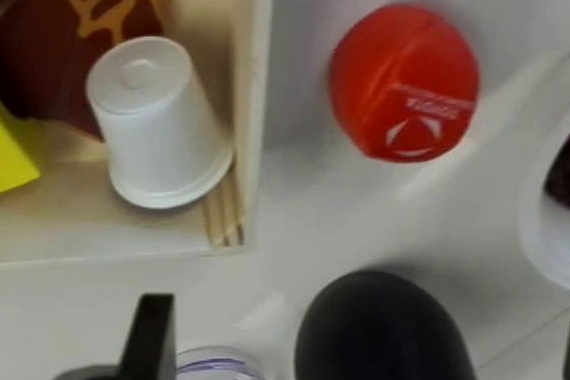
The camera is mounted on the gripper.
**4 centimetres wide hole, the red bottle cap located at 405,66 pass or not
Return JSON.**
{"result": false}

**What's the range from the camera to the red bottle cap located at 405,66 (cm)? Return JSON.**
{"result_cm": 25.5}

